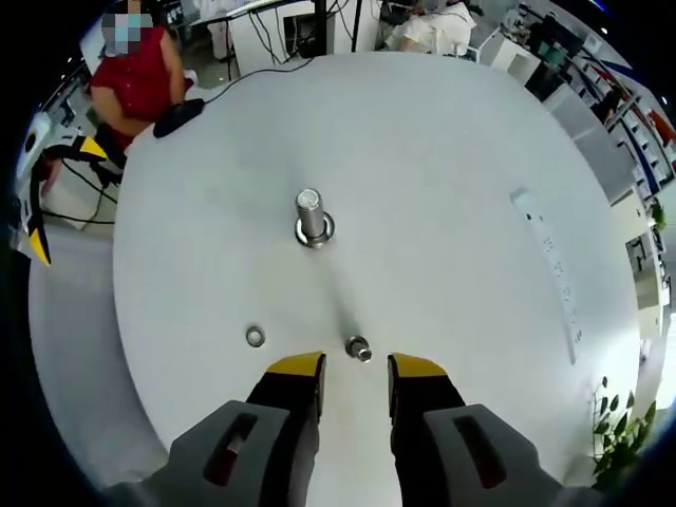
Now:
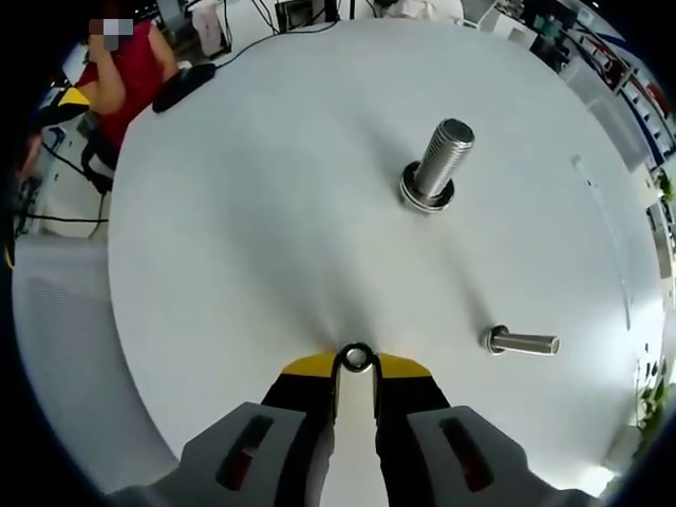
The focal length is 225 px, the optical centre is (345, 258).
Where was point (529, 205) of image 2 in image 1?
[425, 241]
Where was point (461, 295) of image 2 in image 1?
[333, 308]
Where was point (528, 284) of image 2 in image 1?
[406, 308]
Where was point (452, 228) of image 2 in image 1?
[335, 259]
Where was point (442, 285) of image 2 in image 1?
[318, 299]
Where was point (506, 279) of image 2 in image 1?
[379, 302]
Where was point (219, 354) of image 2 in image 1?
[181, 326]
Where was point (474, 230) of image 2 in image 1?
[355, 262]
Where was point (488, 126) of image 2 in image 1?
[406, 169]
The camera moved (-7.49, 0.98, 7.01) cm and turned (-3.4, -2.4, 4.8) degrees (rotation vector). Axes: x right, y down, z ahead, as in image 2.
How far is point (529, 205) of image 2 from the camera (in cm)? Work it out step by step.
Same point in image 1: (425, 241)
Lens distortion: too large to triangulate
Depth ~ 14.7 cm
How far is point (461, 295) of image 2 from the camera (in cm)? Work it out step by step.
Same point in image 1: (333, 308)
Lens distortion: too large to triangulate
Depth ~ 13.2 cm
